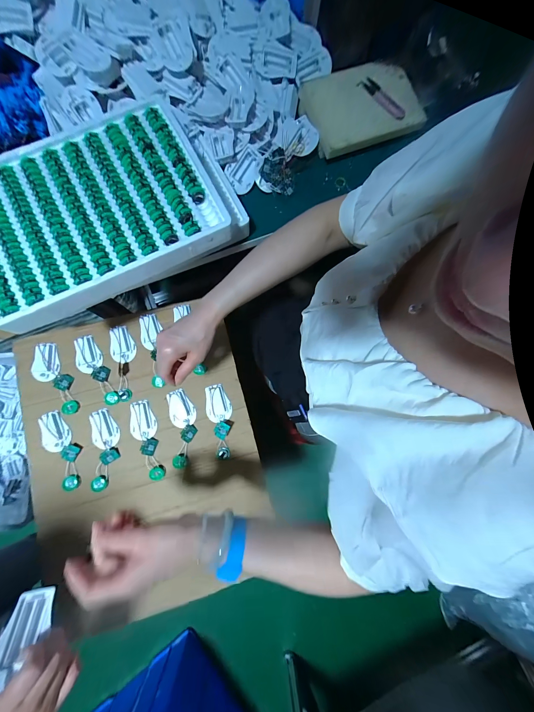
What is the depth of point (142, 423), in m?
0.53
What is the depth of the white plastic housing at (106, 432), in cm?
53.3
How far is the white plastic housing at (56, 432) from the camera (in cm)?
52.6
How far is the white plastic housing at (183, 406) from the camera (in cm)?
54.9
